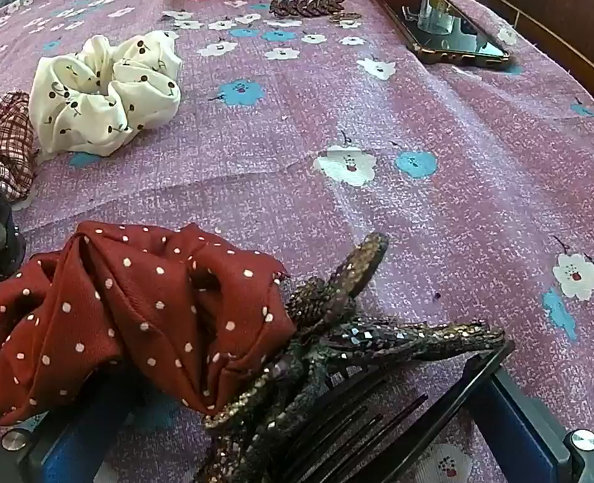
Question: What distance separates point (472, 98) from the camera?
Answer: 19.9 cm

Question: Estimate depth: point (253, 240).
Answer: 14.2 cm

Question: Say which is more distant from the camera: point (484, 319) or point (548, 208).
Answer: point (548, 208)

